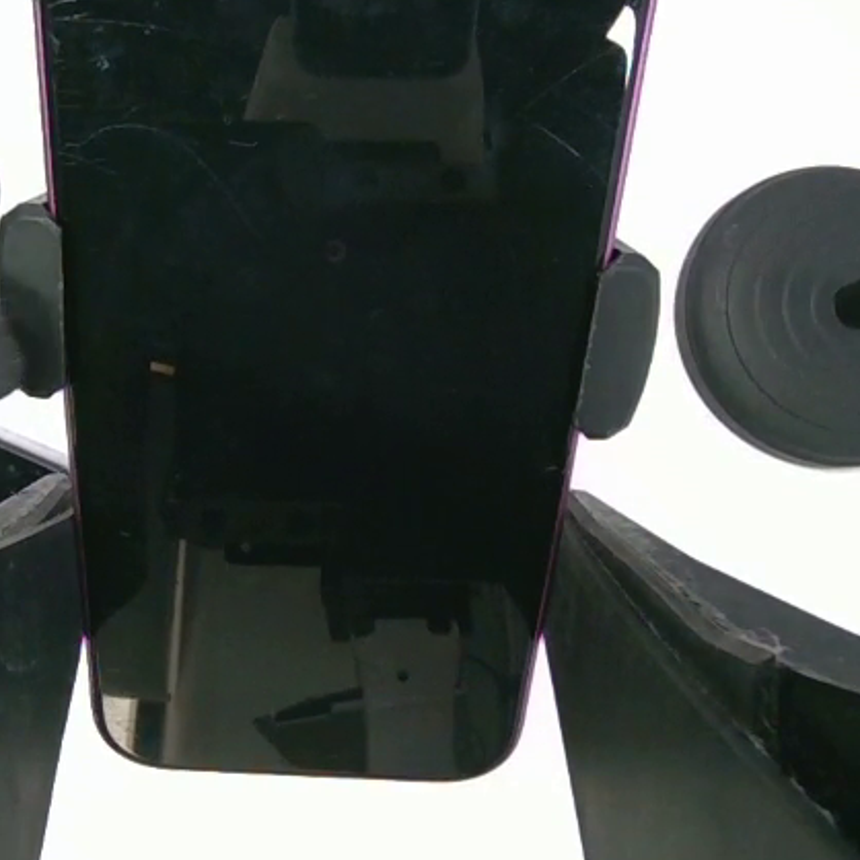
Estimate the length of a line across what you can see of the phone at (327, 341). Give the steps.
True span ≈ 6.7 cm
Edge pixels: (66, 341), (587, 341)
Apparent span = 587 − 66 = 521 px
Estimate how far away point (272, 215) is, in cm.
10.9
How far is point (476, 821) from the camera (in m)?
0.319
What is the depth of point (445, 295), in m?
0.112
